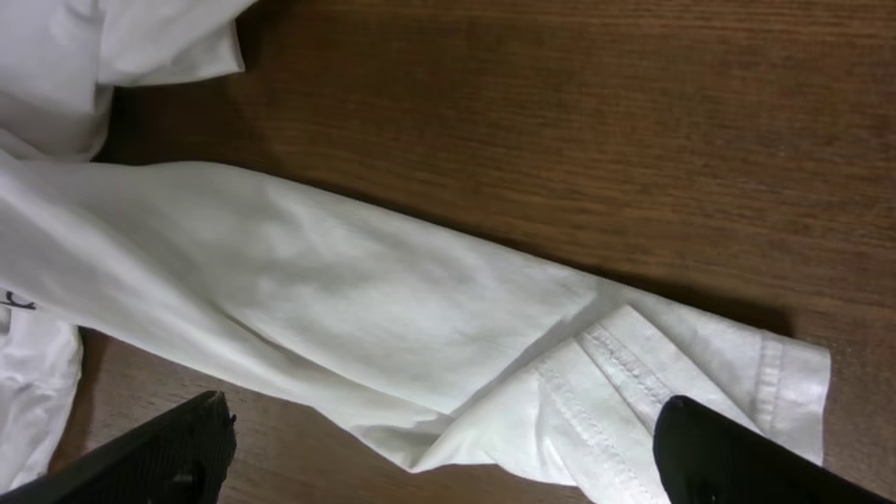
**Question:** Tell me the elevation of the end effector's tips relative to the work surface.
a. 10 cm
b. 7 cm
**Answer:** a

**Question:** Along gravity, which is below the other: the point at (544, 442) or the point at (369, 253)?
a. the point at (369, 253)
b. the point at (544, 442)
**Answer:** a

